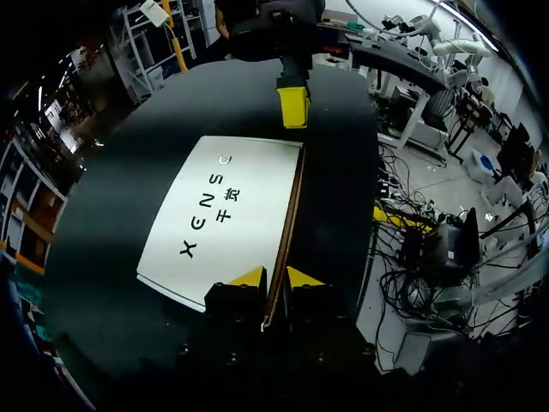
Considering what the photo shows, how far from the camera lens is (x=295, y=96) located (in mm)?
138

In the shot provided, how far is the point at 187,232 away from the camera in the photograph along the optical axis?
16.0 cm

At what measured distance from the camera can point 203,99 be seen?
0.359m

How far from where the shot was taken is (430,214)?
943 mm

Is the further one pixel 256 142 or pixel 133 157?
pixel 133 157

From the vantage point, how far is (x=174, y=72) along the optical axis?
2.148 meters

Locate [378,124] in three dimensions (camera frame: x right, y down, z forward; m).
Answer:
(0.954, -0.723, 1.379)

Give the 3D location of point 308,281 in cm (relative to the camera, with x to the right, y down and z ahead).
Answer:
(1.8, 4.5, 9.4)

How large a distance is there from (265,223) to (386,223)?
3.292 ft

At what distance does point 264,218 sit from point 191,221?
0.241ft

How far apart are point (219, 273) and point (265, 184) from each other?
95 millimetres

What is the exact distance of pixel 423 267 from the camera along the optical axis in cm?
68.5

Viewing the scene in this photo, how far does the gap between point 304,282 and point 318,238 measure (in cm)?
10.1

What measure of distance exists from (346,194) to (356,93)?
303mm

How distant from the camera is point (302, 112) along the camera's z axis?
14.8 centimetres

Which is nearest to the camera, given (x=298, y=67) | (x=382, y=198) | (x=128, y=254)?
(x=298, y=67)

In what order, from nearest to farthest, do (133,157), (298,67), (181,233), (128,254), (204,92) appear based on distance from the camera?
(298,67) < (181,233) < (128,254) < (133,157) < (204,92)

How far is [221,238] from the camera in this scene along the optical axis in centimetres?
15.5

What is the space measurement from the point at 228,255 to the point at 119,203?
24.7 centimetres

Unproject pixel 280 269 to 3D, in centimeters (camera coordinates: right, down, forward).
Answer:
(0.3, 5.3, 13.7)

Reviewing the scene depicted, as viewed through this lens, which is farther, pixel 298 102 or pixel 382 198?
pixel 382 198

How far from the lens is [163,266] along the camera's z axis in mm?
143

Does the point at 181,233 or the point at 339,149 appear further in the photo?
the point at 339,149
